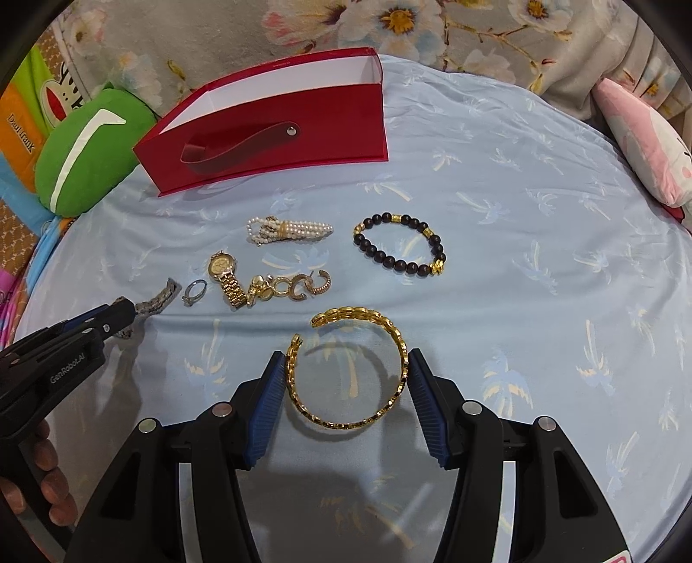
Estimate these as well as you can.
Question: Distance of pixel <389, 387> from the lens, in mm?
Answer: 138 millimetres.

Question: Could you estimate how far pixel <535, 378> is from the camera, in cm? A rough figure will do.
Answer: 13 centimetres.

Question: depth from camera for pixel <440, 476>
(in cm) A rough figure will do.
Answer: 11 centimetres.

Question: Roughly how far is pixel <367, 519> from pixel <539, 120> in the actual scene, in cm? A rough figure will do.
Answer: 61 centimetres.

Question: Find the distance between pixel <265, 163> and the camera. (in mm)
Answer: 278 millimetres.

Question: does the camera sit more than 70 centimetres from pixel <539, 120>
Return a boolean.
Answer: False

